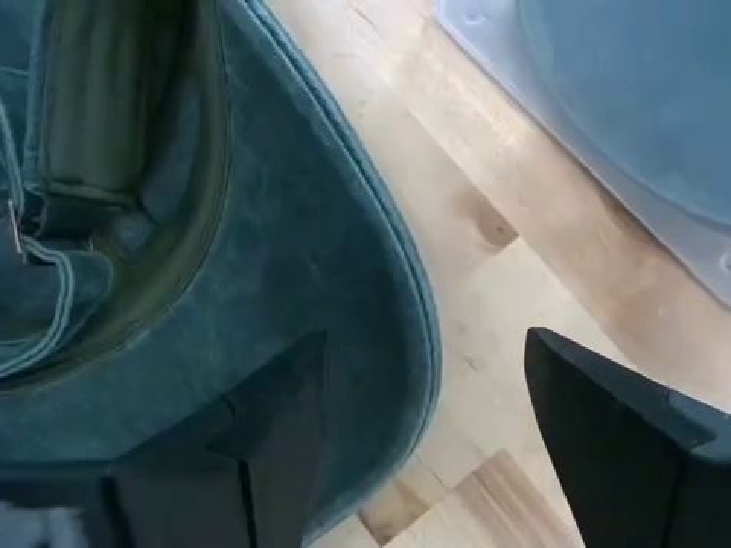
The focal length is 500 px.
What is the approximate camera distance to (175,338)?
5.73 inches

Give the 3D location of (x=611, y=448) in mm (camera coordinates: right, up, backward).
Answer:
(37, -26, -72)

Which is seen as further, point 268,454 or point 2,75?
point 2,75

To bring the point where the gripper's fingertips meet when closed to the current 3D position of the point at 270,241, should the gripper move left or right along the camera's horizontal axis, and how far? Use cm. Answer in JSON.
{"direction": "left", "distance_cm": 4.2}

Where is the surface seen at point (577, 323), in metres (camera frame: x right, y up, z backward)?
(0.064, -0.015, -0.146)

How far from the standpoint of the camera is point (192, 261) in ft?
0.481

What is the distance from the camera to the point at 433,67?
0.166 m

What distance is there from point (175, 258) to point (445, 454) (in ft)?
0.322

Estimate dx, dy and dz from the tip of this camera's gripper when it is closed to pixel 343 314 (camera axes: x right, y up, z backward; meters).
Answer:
(-0.022, 0.007, -0.027)

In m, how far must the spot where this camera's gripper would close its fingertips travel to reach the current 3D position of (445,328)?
0.041

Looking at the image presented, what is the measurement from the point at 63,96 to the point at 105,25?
23 millimetres

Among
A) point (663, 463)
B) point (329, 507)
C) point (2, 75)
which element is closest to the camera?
point (663, 463)

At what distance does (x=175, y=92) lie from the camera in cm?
15.4

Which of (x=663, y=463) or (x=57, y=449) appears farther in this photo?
(x=57, y=449)

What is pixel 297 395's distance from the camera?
7.6cm

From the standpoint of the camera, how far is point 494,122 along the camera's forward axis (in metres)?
0.160

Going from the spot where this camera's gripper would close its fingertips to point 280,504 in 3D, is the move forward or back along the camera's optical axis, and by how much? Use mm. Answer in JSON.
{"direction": "back", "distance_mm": 38}

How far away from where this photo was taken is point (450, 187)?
0.515 feet

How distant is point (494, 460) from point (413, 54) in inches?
5.26

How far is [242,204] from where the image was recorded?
0.460 ft

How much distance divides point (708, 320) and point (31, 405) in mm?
199

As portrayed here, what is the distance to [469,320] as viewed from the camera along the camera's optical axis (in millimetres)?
148

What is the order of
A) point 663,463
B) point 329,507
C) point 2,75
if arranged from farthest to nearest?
point 2,75, point 329,507, point 663,463

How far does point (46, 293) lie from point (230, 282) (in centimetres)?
5.9

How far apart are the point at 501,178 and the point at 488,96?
0.029m

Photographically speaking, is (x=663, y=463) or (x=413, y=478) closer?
(x=663, y=463)

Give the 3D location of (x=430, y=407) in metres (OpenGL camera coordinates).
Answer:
(0.018, -0.036, -0.134)
